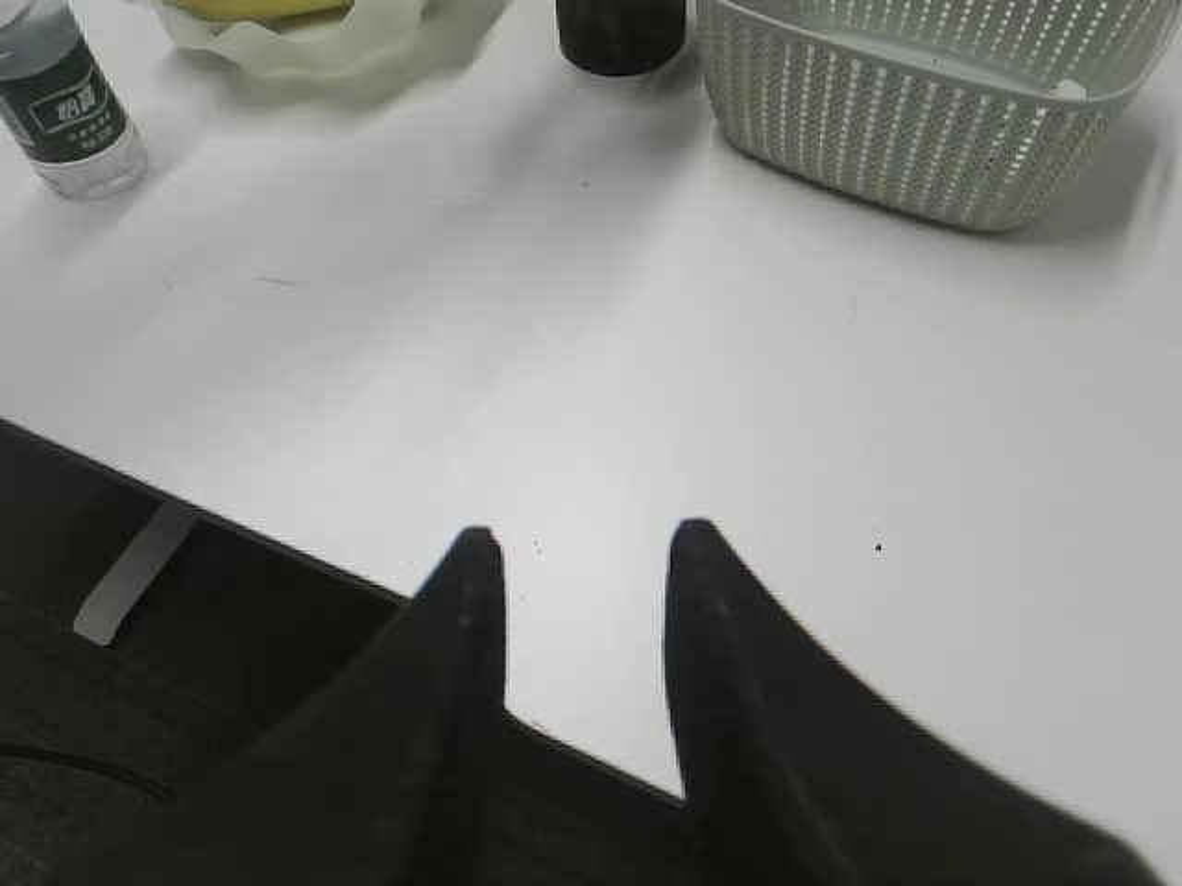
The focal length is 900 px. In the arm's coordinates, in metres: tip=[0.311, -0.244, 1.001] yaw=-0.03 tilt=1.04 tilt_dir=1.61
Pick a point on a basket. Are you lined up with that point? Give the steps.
Basket: at (953, 111)
Where the gripper would land, going straight down: (656, 866)
Error right in the image ≈ 0.143 m
Error up in the image ≈ 0.267 m
Image right, in the arm's axes = (cos(yaw), sin(yaw)) = (cos(-0.03), sin(-0.03)) = (1.000, -0.030)
Image up, in the arm's axes = (-sin(yaw), cos(yaw)) = (0.030, 1.000)
Move = error right * image right + error up * image up = 0.143 * (1.000, -0.030) + 0.267 * (0.030, 1.000) = (0.151, 0.263) m
Target = tip + move = (0.311, -0.244) + (0.151, 0.263) = (0.462, 0.019) m
Distance to move = sqrt(0.151^2 + 0.263^2) = 0.303 m
Lined up (within 0.02 m)? 0.303 >= 0.02, so no
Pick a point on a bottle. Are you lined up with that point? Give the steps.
Bottle: at (614, 37)
Where the gripper would land, going straight down: (656, 866)
Error right in the image ≈ 0.003 m
Error up in the image ≈ 0.410 m
Image right, in the arm's axes = (cos(yaw), sin(yaw)) = (cos(-0.03), sin(-0.03)) = (1.000, -0.030)
Image up, in the arm's axes = (-sin(yaw), cos(yaw)) = (0.030, 1.000)
Move = error right * image right + error up * image up = 0.003 * (1.000, -0.030) + 0.410 * (0.030, 1.000) = (0.015, 0.410) m
Target = tip + move = (0.311, -0.244) + (0.015, 0.410) = (0.326, 0.166) m
Distance to move = sqrt(0.015^2 + 0.410^2) = 0.410 m
Lined up (within 0.02 m)? 0.410 >= 0.02, so no
